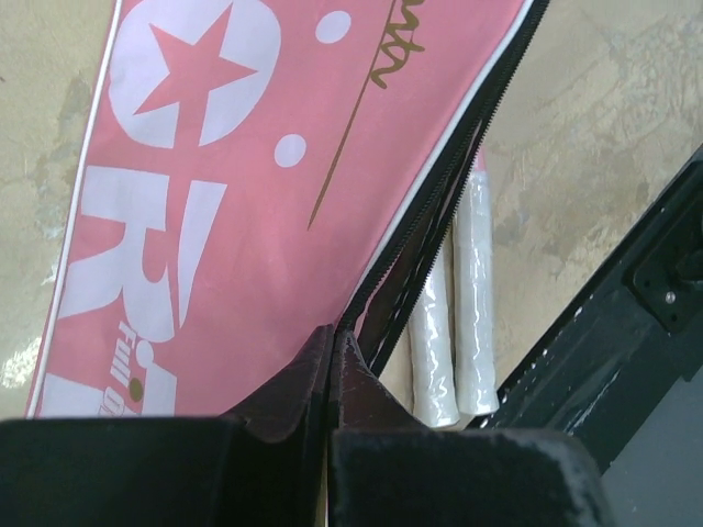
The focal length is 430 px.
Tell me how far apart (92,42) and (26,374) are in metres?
0.194

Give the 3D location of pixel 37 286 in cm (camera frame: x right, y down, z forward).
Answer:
(-18.2, 1.1, 24.0)

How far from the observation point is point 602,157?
33.5 centimetres

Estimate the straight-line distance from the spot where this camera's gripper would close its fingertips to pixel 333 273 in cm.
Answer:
2.6

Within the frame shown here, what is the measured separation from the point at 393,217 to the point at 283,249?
0.048m

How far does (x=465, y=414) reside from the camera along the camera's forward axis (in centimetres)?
30.3

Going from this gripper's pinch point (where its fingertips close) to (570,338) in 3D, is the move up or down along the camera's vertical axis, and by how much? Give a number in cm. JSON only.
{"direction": "down", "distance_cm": 3.1}

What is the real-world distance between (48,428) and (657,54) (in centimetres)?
45.0

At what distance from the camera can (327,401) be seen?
0.284ft

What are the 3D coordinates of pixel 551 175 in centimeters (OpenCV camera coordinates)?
(14.7, -7.0, 32.4)

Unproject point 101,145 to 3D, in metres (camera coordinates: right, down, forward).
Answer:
(-0.144, -0.068, 0.238)

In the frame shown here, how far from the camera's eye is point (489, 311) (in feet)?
0.954

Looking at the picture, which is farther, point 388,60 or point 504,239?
point 504,239

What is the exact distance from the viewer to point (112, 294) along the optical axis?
22.6 centimetres

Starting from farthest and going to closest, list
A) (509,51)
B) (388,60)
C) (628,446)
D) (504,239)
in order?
(628,446) → (504,239) → (388,60) → (509,51)

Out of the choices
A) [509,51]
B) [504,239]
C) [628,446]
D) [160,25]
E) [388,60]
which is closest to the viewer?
[509,51]

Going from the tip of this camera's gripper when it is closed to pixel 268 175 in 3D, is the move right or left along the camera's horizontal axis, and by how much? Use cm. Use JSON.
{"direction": "left", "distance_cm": 3.1}

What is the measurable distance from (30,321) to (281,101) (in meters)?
0.191

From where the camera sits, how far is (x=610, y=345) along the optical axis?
0.337 meters

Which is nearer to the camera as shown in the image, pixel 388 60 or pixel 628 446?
pixel 388 60

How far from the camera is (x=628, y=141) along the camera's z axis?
0.341m

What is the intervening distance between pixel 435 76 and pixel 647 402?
0.336 meters

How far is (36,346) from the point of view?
0.242 meters

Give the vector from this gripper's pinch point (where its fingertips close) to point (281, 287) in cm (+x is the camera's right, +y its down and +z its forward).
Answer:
(-2.2, -1.6, 2.3)

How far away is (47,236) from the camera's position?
0.790 feet

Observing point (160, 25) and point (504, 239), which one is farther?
point (504, 239)

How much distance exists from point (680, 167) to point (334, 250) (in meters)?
0.348
